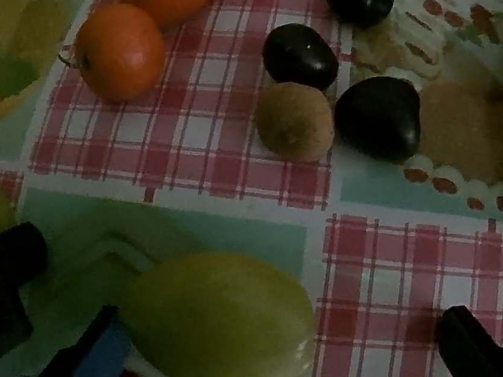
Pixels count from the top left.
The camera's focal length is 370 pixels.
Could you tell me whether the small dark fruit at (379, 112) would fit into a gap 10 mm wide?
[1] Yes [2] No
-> [2] No
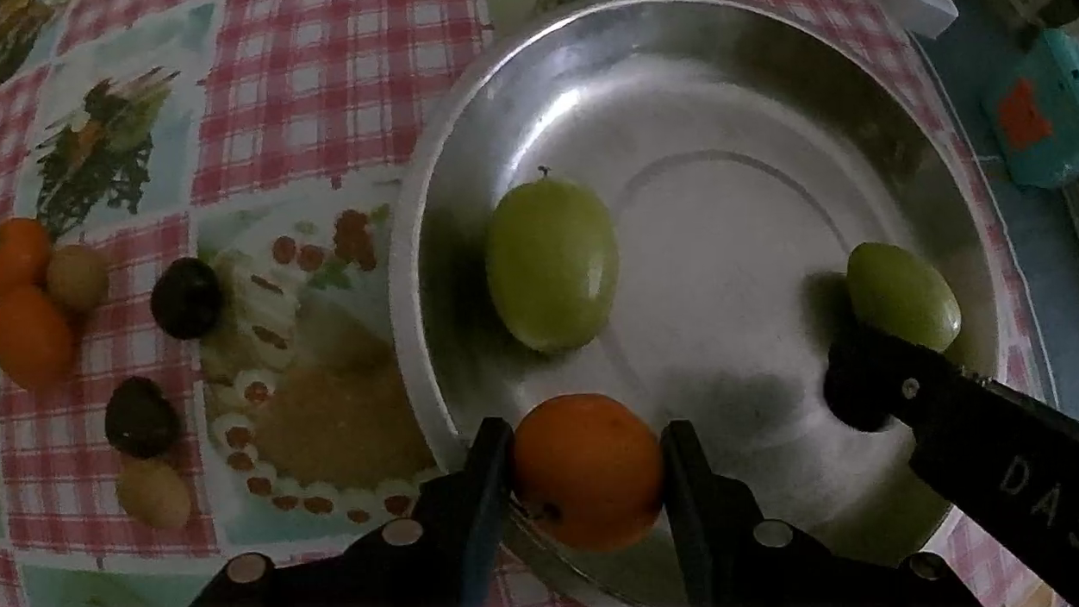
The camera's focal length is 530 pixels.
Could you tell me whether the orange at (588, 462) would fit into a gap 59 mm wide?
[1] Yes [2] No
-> [1] Yes
